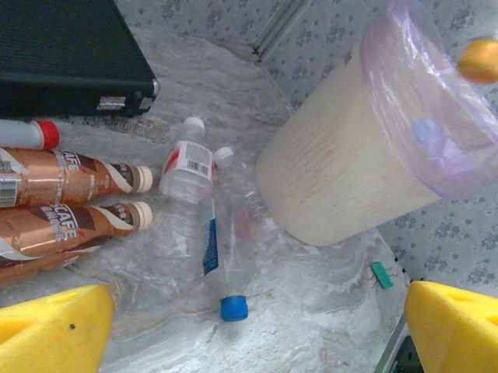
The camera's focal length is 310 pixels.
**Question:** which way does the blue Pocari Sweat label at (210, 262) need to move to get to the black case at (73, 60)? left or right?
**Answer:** Left.

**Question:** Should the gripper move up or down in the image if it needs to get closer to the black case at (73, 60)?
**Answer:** Up.

